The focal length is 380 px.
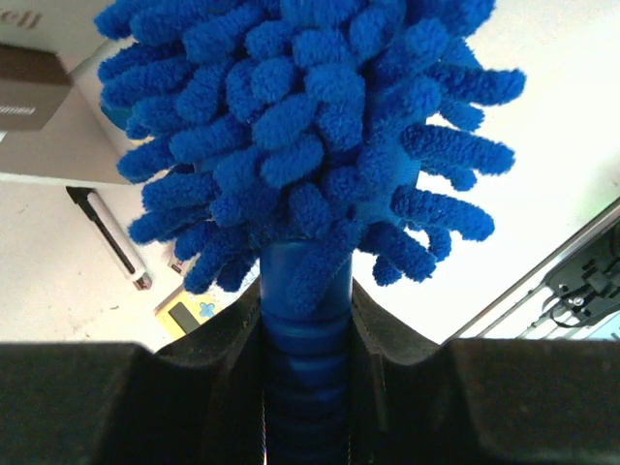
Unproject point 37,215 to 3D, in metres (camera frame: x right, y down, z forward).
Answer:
(-0.353, -0.021, 0.487)

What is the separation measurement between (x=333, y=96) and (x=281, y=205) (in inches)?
1.01

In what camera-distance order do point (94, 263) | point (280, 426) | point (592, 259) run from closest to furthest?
point (280, 426) < point (592, 259) < point (94, 263)

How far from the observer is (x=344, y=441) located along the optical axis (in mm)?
104

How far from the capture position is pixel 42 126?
0.667ft

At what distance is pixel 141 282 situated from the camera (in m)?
0.468

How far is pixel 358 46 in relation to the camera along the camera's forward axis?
0.238 feet

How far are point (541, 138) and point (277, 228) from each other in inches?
16.77

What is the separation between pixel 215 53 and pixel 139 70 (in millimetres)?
19

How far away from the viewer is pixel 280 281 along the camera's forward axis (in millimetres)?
93

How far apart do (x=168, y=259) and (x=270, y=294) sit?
16.10 inches

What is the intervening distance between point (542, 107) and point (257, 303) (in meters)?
0.430

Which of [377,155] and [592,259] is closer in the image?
[377,155]

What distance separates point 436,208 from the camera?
8.2 cm

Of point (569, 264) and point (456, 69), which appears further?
point (569, 264)

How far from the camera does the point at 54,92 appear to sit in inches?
7.40

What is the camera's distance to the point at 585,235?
1.346ft

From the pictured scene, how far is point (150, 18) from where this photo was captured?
0.079m

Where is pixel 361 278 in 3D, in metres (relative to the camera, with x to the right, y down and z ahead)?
(0.060, 0.054, 0.440)

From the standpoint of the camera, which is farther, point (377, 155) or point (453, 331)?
point (453, 331)

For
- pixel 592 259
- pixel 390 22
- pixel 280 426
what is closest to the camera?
pixel 390 22

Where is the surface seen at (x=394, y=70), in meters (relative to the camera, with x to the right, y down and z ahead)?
(0.016, -0.031, 0.074)

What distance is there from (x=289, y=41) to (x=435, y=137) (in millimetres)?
36
